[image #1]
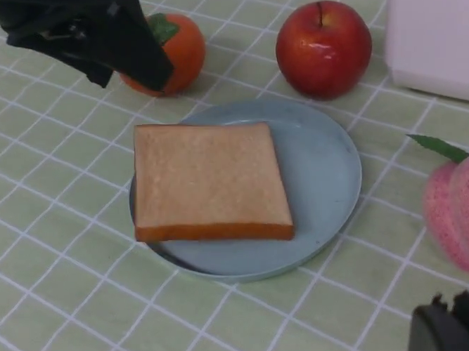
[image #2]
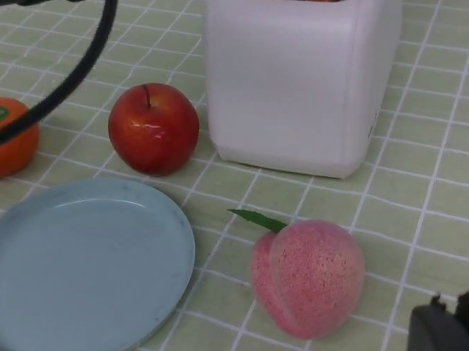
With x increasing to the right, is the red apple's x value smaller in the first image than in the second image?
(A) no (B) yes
A

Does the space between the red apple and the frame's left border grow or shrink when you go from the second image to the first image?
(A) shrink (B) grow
B

